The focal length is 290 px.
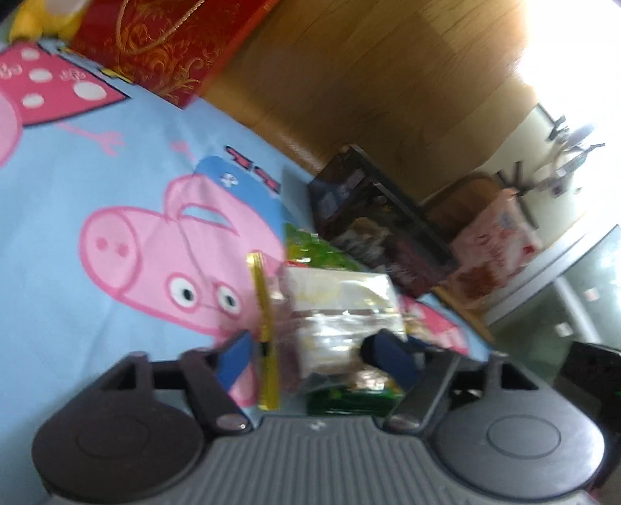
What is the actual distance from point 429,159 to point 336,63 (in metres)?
0.22

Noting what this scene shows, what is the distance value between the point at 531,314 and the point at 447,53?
63.9 cm

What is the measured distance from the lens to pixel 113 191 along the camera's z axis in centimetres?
15.3

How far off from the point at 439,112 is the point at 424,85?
0.05 m

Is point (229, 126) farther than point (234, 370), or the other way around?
point (229, 126)

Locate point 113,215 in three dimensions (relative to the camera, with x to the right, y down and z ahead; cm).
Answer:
(-11.7, -2.3, 14.4)

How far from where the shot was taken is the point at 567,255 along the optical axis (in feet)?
1.76

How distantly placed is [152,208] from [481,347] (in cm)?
58.3

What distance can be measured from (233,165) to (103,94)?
0.531 ft

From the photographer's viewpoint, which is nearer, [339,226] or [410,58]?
[339,226]

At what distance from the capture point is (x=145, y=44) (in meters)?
0.23

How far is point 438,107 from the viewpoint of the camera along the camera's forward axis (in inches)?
14.89

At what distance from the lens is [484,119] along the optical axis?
37.7 centimetres

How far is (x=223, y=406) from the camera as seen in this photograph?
0.207ft

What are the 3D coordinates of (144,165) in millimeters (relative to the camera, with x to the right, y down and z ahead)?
(-125, -67, 187)

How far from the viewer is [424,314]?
37.7 centimetres

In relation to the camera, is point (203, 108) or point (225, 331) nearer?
point (225, 331)

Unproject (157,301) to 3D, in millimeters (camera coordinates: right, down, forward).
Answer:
(-80, 25, 135)

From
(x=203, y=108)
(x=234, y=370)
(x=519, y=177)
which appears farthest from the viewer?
(x=519, y=177)

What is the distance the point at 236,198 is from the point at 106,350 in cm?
17.1

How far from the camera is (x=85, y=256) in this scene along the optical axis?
4.59 inches

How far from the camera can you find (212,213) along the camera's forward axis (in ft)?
0.68

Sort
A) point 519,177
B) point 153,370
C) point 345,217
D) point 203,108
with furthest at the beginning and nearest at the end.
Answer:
1. point 519,177
2. point 203,108
3. point 345,217
4. point 153,370
